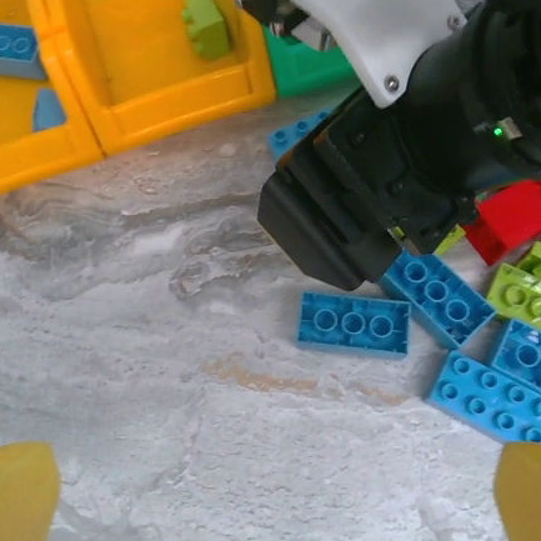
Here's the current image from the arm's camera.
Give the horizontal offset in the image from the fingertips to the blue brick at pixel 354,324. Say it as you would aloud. right: five centimetres
